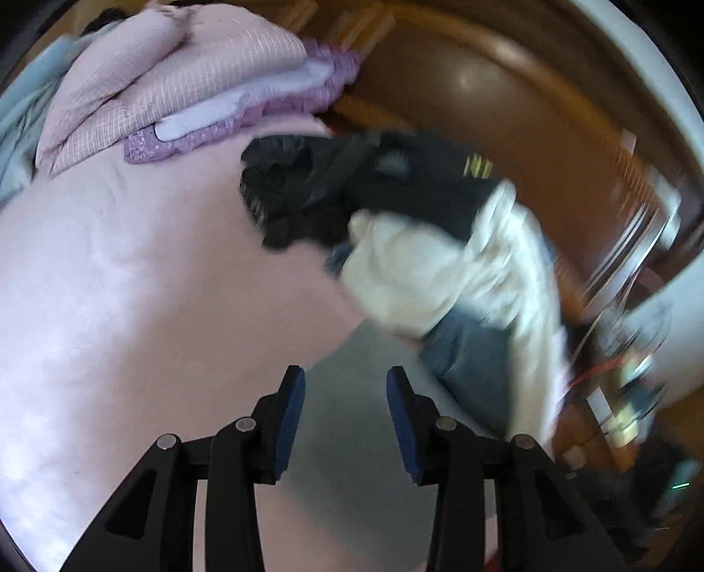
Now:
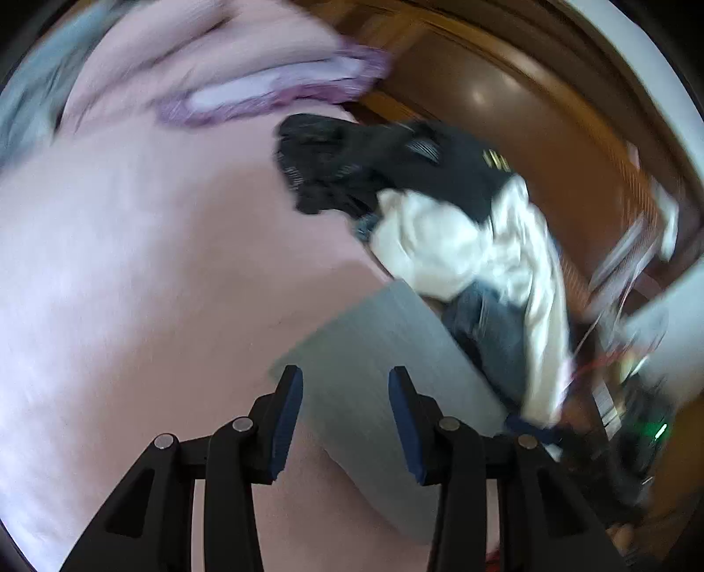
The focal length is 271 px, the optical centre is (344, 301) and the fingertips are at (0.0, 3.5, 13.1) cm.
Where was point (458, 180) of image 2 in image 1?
[435, 195]
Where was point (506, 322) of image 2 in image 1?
[489, 347]
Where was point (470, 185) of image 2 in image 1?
[448, 199]
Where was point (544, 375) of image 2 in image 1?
[532, 398]
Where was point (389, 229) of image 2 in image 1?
[360, 260]
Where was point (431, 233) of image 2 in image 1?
[405, 260]
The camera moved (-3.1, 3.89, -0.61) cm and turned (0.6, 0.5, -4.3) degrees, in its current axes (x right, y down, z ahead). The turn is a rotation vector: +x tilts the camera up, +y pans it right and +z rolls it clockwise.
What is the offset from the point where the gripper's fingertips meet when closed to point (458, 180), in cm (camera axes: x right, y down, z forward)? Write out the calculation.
Same point in image 1: (435, 195)
Lens distortion: too large to triangulate
Depth ≈ 27.1 cm
Right of the camera ≈ 13.2 cm
Down from the camera ≈ -14.0 cm
Offset = (right, down, depth) - fingertips = (13.2, -14.0, 27.1) - (0.0, 3.5, 13.1) = (13.2, -17.5, 14.0) cm
Between the fingers? no
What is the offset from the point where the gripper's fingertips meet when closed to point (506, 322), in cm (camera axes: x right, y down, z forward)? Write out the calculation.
Same point in image 1: (489, 347)
Lens distortion: too large to triangulate
Depth ≈ 26.1 cm
Right of the camera ≈ 17.9 cm
Down from the camera ≈ 2.4 cm
Offset = (right, down, depth) - fingertips = (17.9, 2.4, 26.1) - (0.0, 3.5, 13.1) = (17.9, -1.1, 13.0) cm
Between the fingers? no
